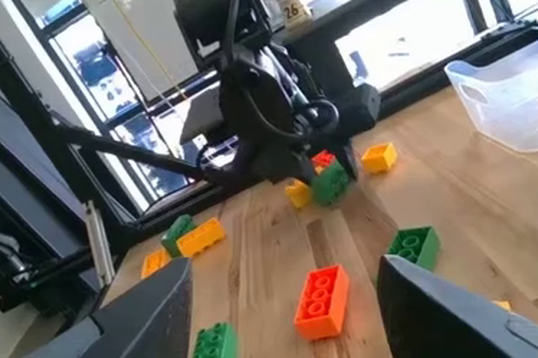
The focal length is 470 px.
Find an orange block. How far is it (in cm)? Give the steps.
Pixel: (318, 315)
Edges: (301, 296), (346, 308)
Apparent span = √((346 − 301)² + (308 − 296)²) = 47 px
Physical span ≈ 3.8 cm
Depth = focal length × physical span / apparent span = 470 × 3.8 / 47 = 38.0 cm
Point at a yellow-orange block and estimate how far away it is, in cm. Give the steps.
Pixel: (379, 158)
Edges: (362, 161), (396, 156)
Apparent span = √((396 − 362)² + (161 − 156)²) = 34 px
Physical span ≈ 4.1 cm
Depth = focal length × physical span / apparent span = 470 × 4.1 / 34 = 56.7 cm
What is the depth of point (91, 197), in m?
0.78
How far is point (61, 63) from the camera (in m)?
3.44
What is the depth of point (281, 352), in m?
0.38
